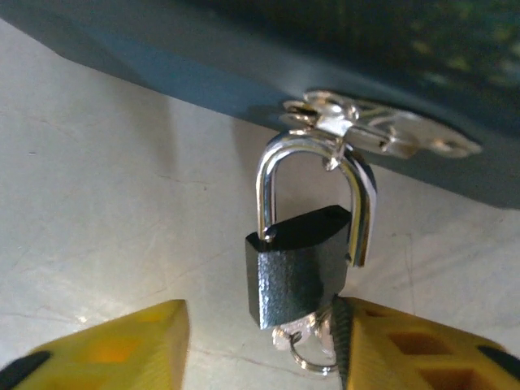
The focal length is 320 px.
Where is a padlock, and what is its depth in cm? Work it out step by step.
Pixel: (298, 256)
Endpoints: (258, 225), (367, 243)
Size in the image = √((367 - 258)² + (243 - 225)²) = 110 px
True size ≈ 2.8 cm
Depth = focal length · true size / size in the image = 320 · 2.8 / 110 = 8.1 cm
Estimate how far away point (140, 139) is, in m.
0.100
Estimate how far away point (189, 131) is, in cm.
10.0
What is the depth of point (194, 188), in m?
0.102
